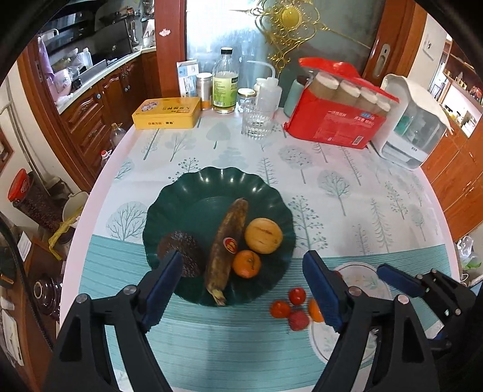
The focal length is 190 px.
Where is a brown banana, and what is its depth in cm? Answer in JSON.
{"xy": [223, 248], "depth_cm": 24.8}
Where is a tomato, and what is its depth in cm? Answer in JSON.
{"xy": [280, 309], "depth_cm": 22.4}
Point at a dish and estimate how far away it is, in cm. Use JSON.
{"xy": [193, 206], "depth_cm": 31.8}
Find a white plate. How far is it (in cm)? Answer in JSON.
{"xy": [361, 275], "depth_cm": 27.7}
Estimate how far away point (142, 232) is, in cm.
28.8
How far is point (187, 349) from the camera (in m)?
0.197
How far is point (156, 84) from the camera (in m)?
1.546
